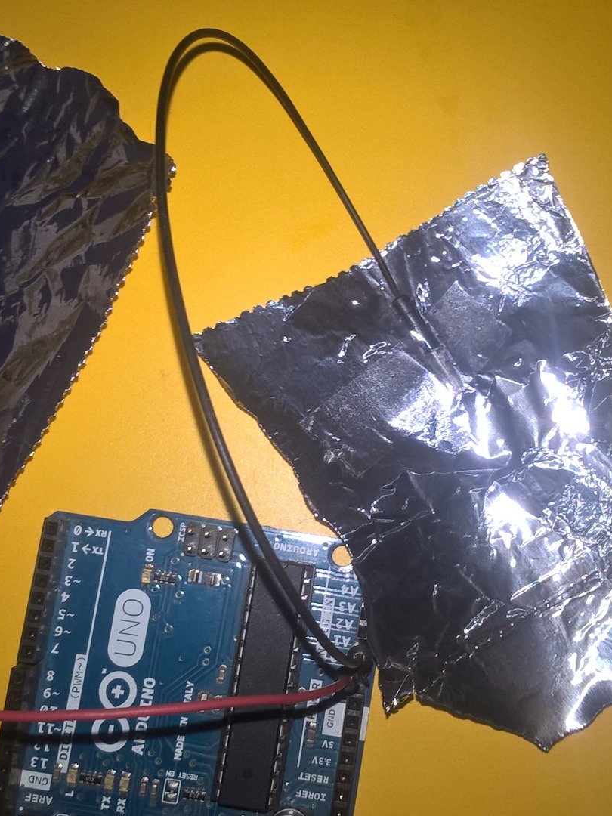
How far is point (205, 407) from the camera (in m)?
0.147
